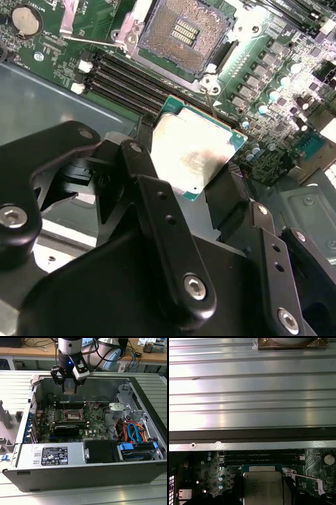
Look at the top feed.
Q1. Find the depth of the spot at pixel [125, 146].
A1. The depth is 11.4 cm.

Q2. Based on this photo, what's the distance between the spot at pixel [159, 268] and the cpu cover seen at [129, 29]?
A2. Just about 19.3 cm.

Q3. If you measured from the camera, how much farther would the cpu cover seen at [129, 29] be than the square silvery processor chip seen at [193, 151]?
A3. My estimate is 6.1 cm.

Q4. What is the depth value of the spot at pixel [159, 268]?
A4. Close to 6.7 cm.

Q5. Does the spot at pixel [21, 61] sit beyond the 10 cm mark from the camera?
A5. yes

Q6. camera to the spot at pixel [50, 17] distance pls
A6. 21.2 cm or so.

